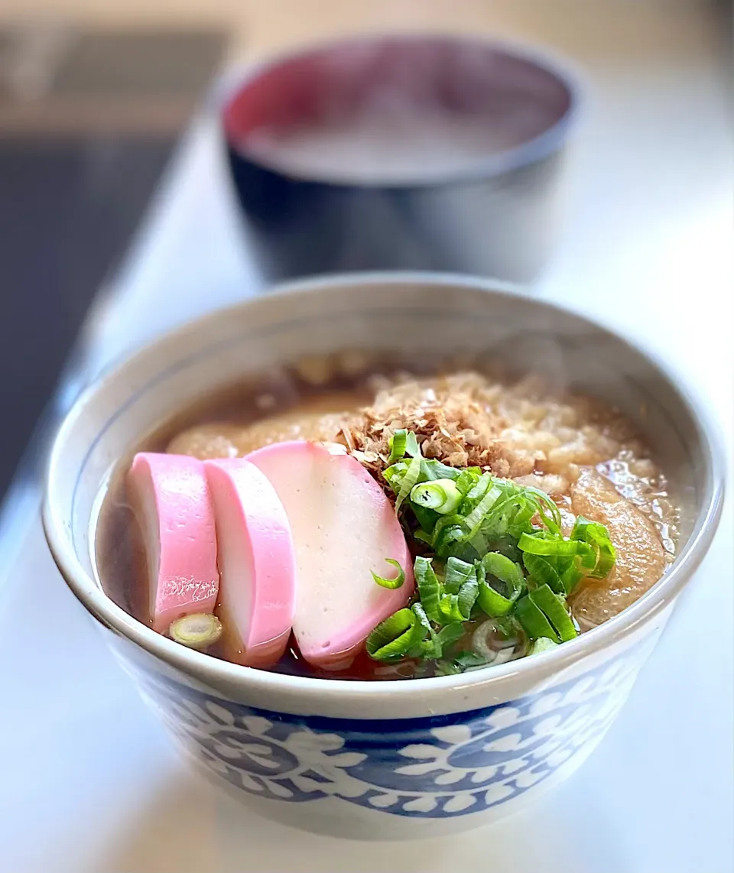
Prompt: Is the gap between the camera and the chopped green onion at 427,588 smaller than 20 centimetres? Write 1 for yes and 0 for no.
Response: 0

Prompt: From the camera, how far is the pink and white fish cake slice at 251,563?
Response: 32.2 centimetres

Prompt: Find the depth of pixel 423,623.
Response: 31.2 centimetres

